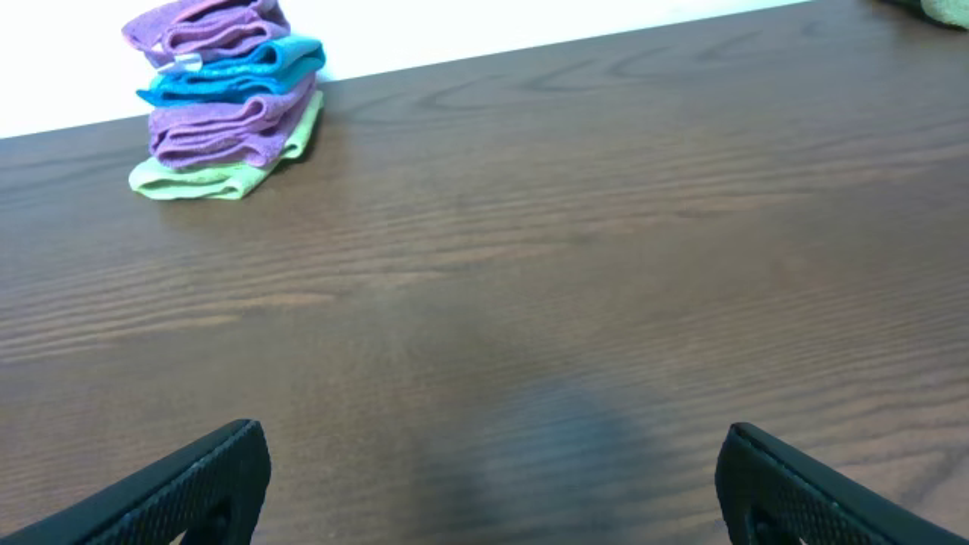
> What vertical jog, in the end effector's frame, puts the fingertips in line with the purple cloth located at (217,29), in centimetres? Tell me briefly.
Move 8 cm up.
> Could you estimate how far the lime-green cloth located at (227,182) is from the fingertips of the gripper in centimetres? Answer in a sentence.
The lime-green cloth located at (227,182) lies roughly 38 cm from the fingertips.
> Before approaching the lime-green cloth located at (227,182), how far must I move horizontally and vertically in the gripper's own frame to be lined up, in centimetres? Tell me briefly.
It's 21 cm to the left and 4 cm down.
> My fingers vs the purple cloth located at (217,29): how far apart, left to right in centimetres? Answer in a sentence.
Measured left/right from the fingertips, the purple cloth located at (217,29) sits 22 cm to the left.
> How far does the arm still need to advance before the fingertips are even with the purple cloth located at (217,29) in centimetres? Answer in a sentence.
The forward offset of the purple cloth located at (217,29) from the gripper's fingertips along the gripper's axis is 36 cm.
